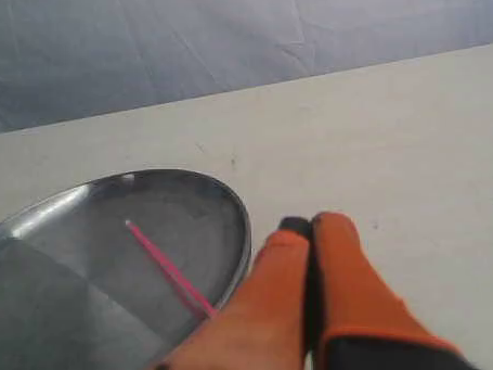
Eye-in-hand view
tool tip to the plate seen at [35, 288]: 38 cm
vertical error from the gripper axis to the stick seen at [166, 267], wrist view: 18 cm down
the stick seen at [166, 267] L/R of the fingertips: left
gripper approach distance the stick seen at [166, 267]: 24 cm
